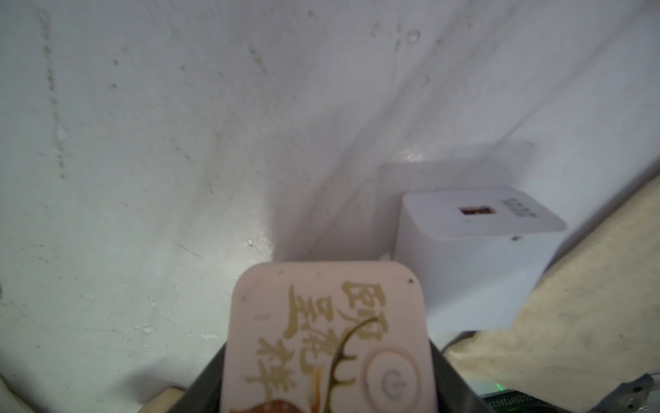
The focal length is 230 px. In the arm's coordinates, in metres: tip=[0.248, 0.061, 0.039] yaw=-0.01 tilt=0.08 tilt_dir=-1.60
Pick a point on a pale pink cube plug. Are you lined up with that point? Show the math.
Pale pink cube plug: at (328, 339)
Where the gripper would land: (327, 277)
Gap right in the image ≈ 0.000 m
Gap up in the image ≈ 0.035 m (measured parallel to the ground, though from here the point appears below the landing spot)
Image right, in the arm's axes = (cos(yaw), sin(yaw)) = (cos(-0.01), sin(-0.01)) = (1.000, -0.010)
Image up, in the arm's axes = (-sin(yaw), cos(yaw)) = (0.010, 1.000)
Move = gap right × image right + gap up × image up = 0.000 × (1.000, -0.010) + 0.035 × (0.010, 1.000) = (0.000, 0.035) m
Target = tip + move = (0.248, 0.061) + (0.000, 0.035) = (0.248, 0.096) m
Distance to move = √(0.000² + 0.035²) = 0.035 m
Lined up (within 0.02 m)? 0.035 ≥ 0.02, so no
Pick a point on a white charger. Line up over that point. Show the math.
White charger: at (471, 257)
Where the gripper would land: (327, 277)
Gap right in the image ≈ 0.048 m
Gap up in the image ≈ 0.038 m
Image right, in the arm's axes = (cos(yaw), sin(yaw)) = (cos(-0.01), sin(-0.01)) = (1.000, -0.010)
Image up, in the arm's axes = (-sin(yaw), cos(yaw)) = (0.010, 1.000)
Move = gap right × image right + gap up × image up = 0.048 × (1.000, -0.010) + 0.038 × (0.010, 1.000) = (0.048, 0.038) m
Target = tip + move = (0.248, 0.061) + (0.048, 0.038) = (0.296, 0.099) m
Distance to move = √(0.048² + 0.038²) = 0.061 m
Lined up before moving (within 0.02 m)? 0.061 ≥ 0.02, so no
